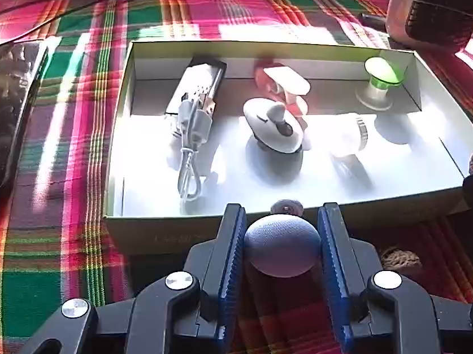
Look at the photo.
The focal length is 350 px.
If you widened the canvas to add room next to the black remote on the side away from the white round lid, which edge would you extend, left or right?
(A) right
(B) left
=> B
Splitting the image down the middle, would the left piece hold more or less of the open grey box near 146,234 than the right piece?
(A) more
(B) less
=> A
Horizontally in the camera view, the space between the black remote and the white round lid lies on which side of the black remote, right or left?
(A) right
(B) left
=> A
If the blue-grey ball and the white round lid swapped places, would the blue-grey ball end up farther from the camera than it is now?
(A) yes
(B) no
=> A
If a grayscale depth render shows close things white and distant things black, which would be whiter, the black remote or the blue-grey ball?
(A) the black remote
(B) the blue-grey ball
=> B
